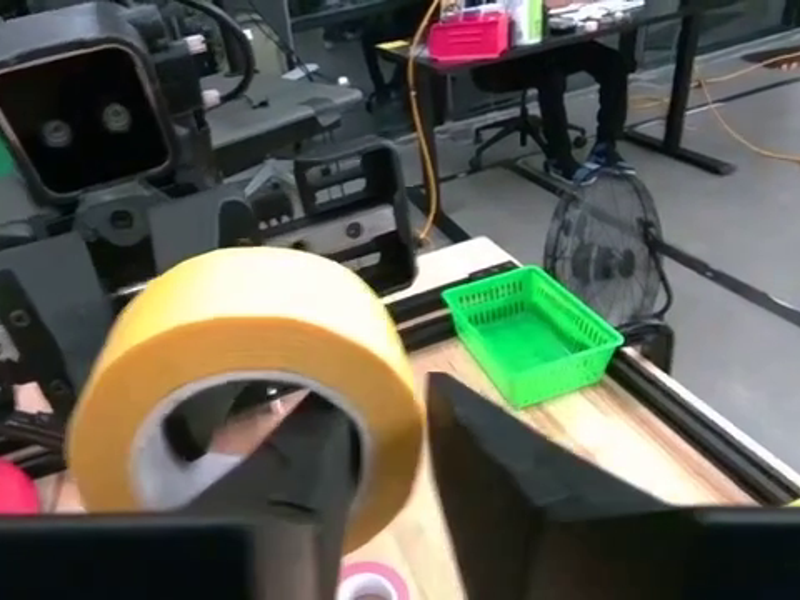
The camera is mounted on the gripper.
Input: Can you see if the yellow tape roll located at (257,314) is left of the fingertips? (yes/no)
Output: yes
